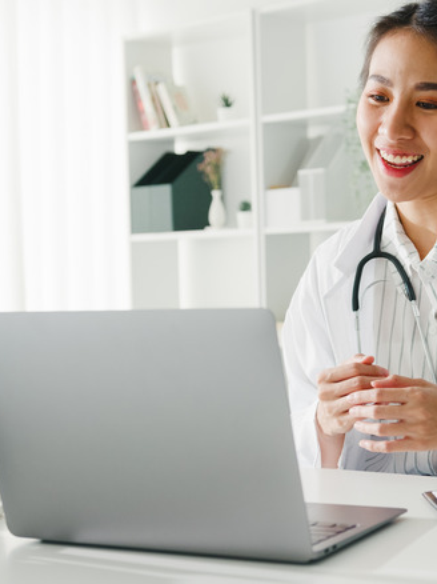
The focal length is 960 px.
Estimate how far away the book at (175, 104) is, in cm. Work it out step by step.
Edges: (162, 81), (179, 126)
Physical span ≈ 18.9 cm
Span in the image = √((179 − 162)² + (126 − 81)²) = 48 px
Depth = focal length × physical span / span in the image = 960 × 18.9 / 48 = 378.0 cm
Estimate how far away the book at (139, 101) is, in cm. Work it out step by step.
Edges: (131, 79), (148, 130)
Physical span ≈ 21.5 cm
Span in the image = √((148 − 131)² + (130 − 79)²) = 54 px
Depth = focal length × physical span / span in the image = 960 × 21.5 / 54 = 382.2 cm
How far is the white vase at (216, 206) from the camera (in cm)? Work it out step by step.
Edges: (217, 188), (217, 229)
Physical span ≈ 15.7 cm
Span in the image = 229 − 188 = 41 px
Depth = focal length × physical span / span in the image = 960 × 15.7 / 41 = 367.6 cm
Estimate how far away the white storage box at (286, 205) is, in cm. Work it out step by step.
Edges: (282, 187), (282, 228)
Physical span ≈ 14.3 cm
Span in the image = 228 − 187 = 41 px
Depth = focal length × physical span / span in the image = 960 × 14.3 / 41 = 334.8 cm
